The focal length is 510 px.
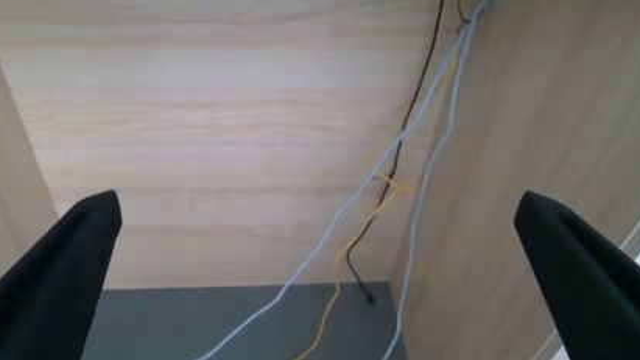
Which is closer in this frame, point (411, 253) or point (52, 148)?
point (52, 148)

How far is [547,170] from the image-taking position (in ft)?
2.20

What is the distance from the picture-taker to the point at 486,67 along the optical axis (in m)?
0.83

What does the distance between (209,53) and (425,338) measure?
26.31 inches

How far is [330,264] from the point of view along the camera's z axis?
122.2cm

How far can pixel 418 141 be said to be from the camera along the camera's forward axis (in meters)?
1.01

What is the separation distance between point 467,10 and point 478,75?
9.7 centimetres

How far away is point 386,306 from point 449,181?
414mm

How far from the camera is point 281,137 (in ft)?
3.23

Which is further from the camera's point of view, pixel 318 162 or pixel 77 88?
pixel 318 162

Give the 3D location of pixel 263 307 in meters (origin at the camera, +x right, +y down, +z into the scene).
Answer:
(-0.131, 0.300, 1.199)

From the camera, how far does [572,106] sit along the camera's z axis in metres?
0.63

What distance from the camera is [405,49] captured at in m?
0.90

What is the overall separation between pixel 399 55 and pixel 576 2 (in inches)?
12.24

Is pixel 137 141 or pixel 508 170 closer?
pixel 508 170

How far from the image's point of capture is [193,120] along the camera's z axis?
3.084 ft

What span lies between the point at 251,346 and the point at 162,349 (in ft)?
0.63

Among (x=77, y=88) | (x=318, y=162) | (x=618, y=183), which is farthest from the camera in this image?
(x=318, y=162)

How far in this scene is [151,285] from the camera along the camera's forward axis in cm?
121.2

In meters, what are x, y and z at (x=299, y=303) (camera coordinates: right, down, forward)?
(-0.050, 0.292, 1.218)

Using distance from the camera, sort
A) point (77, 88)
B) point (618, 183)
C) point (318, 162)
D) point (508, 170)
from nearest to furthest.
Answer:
point (618, 183), point (508, 170), point (77, 88), point (318, 162)

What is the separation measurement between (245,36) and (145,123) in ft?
0.78

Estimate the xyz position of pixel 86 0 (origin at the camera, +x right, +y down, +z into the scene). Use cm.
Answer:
(-34.2, -25.7, 78.9)
